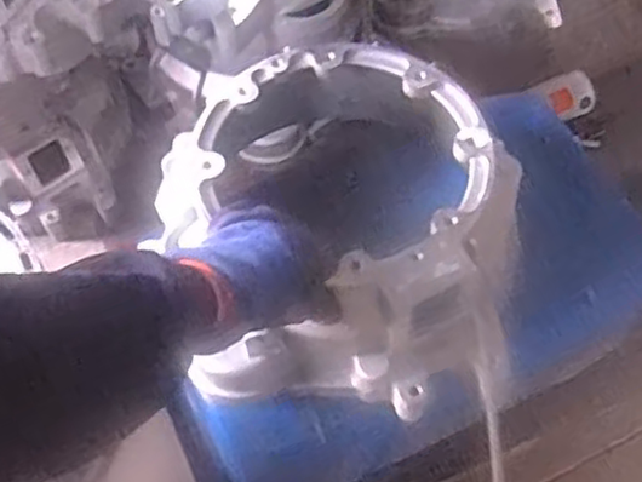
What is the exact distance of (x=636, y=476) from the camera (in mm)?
1397

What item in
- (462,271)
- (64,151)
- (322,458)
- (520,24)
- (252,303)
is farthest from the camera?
(520,24)

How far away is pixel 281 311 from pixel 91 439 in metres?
0.170

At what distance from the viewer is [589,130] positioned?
114.6 centimetres

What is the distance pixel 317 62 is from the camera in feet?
2.462

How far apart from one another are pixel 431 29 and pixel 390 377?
704 mm

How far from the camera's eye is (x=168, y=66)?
41.81 inches

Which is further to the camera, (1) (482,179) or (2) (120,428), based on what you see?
(1) (482,179)

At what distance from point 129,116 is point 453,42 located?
0.484 m

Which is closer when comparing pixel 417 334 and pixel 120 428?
pixel 120 428

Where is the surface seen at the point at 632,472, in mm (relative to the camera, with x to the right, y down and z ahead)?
(521, 388, 1401)

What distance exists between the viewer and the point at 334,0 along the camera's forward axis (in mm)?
922

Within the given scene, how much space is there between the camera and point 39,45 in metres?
0.847

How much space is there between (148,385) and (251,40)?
20.69 inches

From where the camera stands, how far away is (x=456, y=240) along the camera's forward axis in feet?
2.107

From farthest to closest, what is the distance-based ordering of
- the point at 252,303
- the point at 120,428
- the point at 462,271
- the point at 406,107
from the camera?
the point at 406,107, the point at 462,271, the point at 252,303, the point at 120,428

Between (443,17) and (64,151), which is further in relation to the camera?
(443,17)

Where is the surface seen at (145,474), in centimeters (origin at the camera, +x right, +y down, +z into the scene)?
(-18.4, 24.6, 89.3)

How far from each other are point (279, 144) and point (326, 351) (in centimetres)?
46.3

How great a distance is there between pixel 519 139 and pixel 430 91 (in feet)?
0.578

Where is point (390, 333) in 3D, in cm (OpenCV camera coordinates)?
(5.4, 7.1, 65.0)

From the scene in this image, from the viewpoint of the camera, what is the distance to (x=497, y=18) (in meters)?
1.210

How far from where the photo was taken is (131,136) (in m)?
1.103
